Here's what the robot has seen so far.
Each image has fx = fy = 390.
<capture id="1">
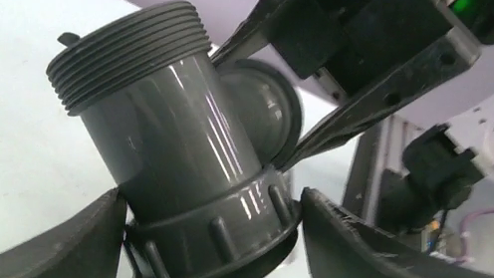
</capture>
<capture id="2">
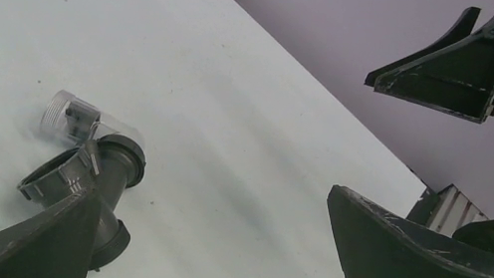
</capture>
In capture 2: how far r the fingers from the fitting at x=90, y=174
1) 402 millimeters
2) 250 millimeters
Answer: 2)
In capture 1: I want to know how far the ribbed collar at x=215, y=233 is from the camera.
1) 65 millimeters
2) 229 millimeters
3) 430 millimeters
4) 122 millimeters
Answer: 4)
